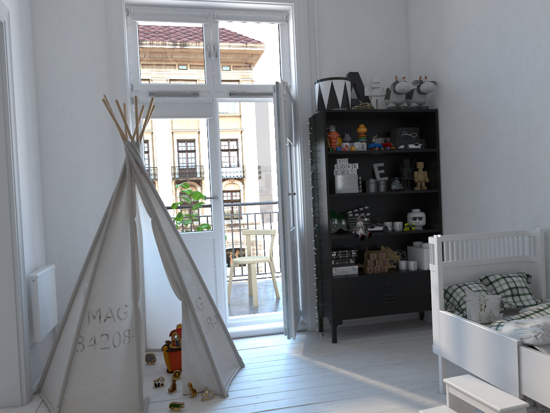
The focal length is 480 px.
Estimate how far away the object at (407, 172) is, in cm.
376.2
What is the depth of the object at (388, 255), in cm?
374.9
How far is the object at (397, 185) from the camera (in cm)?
368.4
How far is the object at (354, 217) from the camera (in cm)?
374.2
